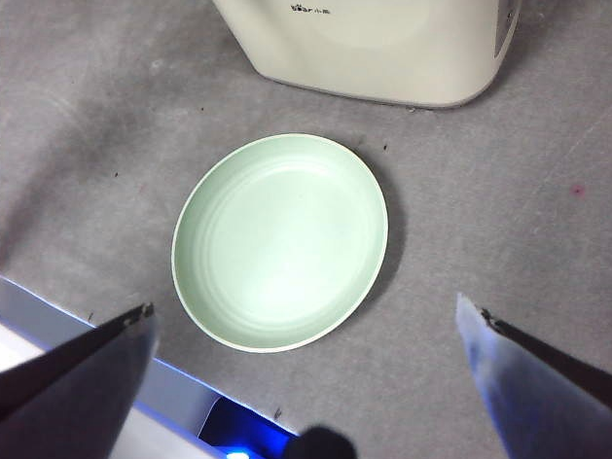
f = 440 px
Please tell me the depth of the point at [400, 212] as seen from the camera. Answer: approximately 373 mm
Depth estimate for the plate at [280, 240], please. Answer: approximately 393 mm
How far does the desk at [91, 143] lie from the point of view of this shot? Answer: approximately 518 mm
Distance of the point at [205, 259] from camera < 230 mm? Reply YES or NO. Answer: NO
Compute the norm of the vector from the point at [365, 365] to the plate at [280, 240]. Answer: approximately 129 mm
